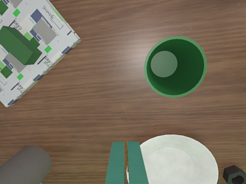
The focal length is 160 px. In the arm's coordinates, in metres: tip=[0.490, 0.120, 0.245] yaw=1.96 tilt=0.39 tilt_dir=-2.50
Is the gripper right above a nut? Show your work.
Nut: at (232, 172)
Spot straight below the gripper: (134, 86)
Offset right in the image: about 0.172 m
Offset up in the image: about -0.153 m
Image right, in the arm's axes = (cos(yaw), sin(yaw)) = (cos(1.96), sin(1.96)) = (-0.379, 0.925)
Image up, in the arm's axes = (-sin(yaw), cos(yaw)) = (-0.925, -0.379)
Move = offset right * image right + offset up * image up = 0.172 * (-0.379, 0.925) + (-0.153) * (-0.925, -0.379) = (0.076, 0.217) m
Target = tip + move = (0.490, 0.120) + (0.076, 0.217) = (0.566, 0.337) m
Length of the move = sqrt(0.076^2 + 0.217^2) = 0.230 m
Lined up (within 0.02 m)? 0.230 >= 0.02, so no
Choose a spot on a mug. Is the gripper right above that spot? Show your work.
Mug: at (26, 166)
Spot straight below the gripper: (134, 86)
Offset right in the image: about -0.189 m
Offset up in the image: about -0.132 m
Image right, in the arm's axes = (cos(yaw), sin(yaw)) = (cos(1.96), sin(1.96)) = (-0.379, 0.925)
Image up, in the arm's axes = (-sin(yaw), cos(yaw)) = (-0.925, -0.379)
Move = offset right * image right + offset up * image up = -0.189 * (-0.379, 0.925) + (-0.132) * (-0.925, -0.379) = (0.194, -0.125) m
Target = tip + move = (0.490, 0.120) + (0.194, -0.125) = (0.684, -0.005) m
Length of the move = sqrt(0.194^2 + (-0.125)^2) = 0.231 m
Lined up (within 0.02 m)? 0.231 >= 0.02, so no
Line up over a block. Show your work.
Block: at (18, 46)
Spot straight below the gripper: (134, 86)
Offset right in the image: about -0.174 m
Offset up in the image: about 0.073 m
Image right, in the arm's axes = (cos(yaw), sin(yaw)) = (cos(1.96), sin(1.96)) = (-0.379, 0.925)
Image up, in the arm's axes = (-sin(yaw), cos(yaw)) = (-0.925, -0.379)
Move = offset right * image right + offset up * image up = -0.174 * (-0.379, 0.925) + 0.073 * (-0.925, -0.379) = (-0.002, -0.189) m
Target = tip + move = (0.490, 0.120) + (-0.002, -0.189) = (0.488, -0.069) m
Length of the move = sqrt((-0.002)^2 + (-0.189)^2) = 0.189 m
Lined up before moving (within 0.02 m)? 0.189 >= 0.02, so no
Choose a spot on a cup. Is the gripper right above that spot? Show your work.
Cup: at (175, 66)
Spot straight below the gripper: (134, 86)
Offset right in the image: about 0.067 m
Offset up in the image: about 0.033 m
Image right, in the arm's axes = (cos(yaw), sin(yaw)) = (cos(1.96), sin(1.96)) = (-0.379, 0.925)
Image up, in the arm's axes = (-sin(yaw), cos(yaw)) = (-0.925, -0.379)
Move = offset right * image right + offset up * image up = 0.067 * (-0.379, 0.925) + 0.033 * (-0.925, -0.379) = (-0.056, 0.049) m
Target = tip + move = (0.490, 0.120) + (-0.056, 0.049) = (0.434, 0.169) m
Length of the move = sqrt((-0.056)^2 + 0.049^2) = 0.074 m
Lined up (within 0.02 m)? 0.074 >= 0.02, so no
